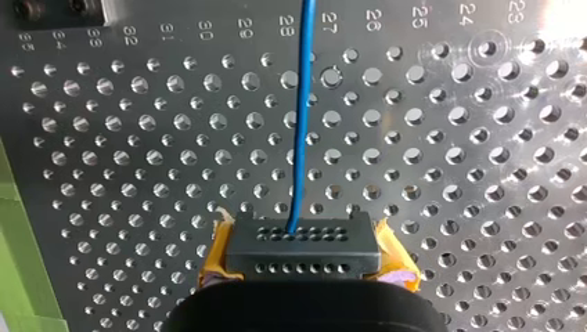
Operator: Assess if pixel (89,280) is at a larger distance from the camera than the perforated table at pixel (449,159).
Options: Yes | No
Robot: Yes
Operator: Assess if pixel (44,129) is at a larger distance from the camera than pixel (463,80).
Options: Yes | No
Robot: Yes
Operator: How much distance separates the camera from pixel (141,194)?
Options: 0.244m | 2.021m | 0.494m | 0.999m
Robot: 0.244m
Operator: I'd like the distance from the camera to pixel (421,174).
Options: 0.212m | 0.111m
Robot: 0.212m
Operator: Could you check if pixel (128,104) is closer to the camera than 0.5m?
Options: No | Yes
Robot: Yes
